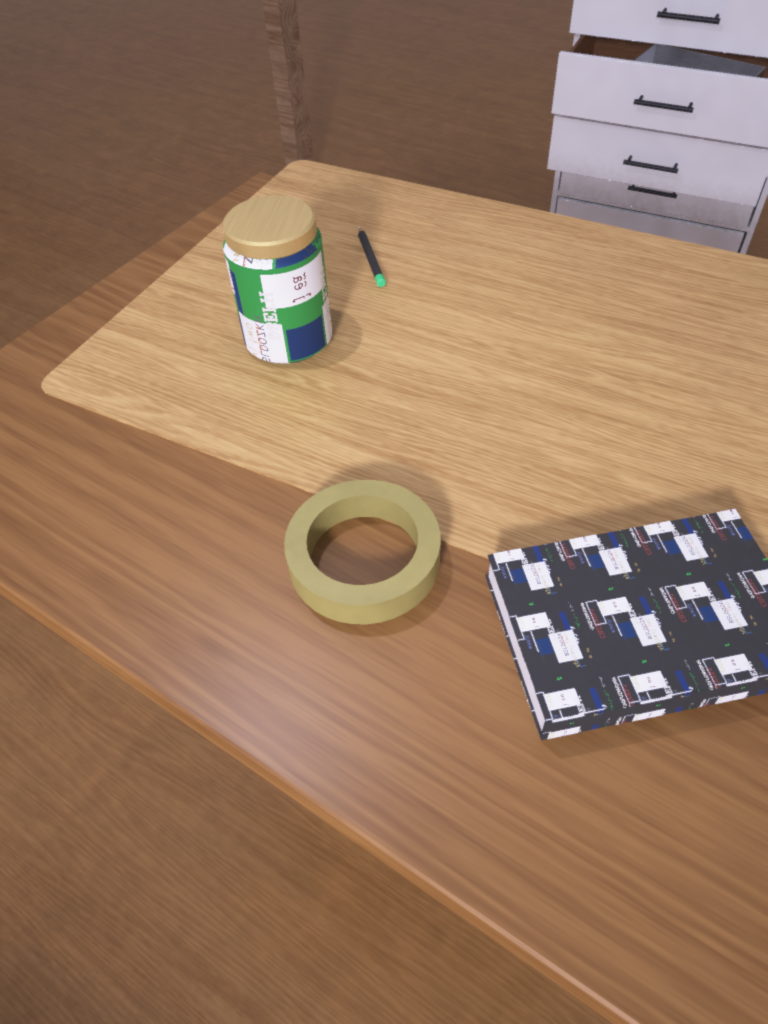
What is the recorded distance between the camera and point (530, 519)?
1.810 ft

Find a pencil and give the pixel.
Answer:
(371, 258)

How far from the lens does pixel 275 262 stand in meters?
0.591

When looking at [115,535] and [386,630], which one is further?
[115,535]

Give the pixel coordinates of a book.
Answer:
(635, 621)

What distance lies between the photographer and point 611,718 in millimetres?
443

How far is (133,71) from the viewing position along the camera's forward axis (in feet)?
10.583

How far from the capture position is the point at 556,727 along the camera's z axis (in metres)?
0.437

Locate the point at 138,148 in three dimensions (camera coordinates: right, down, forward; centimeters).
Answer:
(-89.8, -132.9, 278.1)

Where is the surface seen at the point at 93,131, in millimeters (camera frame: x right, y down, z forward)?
(-1101, -1442, 2883)

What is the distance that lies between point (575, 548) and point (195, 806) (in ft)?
3.303

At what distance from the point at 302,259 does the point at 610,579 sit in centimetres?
33.8

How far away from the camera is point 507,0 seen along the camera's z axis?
140.94 inches

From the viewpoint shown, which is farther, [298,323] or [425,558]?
[298,323]

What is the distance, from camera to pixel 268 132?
2.821 metres

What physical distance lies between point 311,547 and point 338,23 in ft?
12.184

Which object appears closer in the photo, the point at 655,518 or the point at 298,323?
the point at 655,518

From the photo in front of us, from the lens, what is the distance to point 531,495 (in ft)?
1.857

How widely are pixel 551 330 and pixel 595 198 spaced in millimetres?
1662
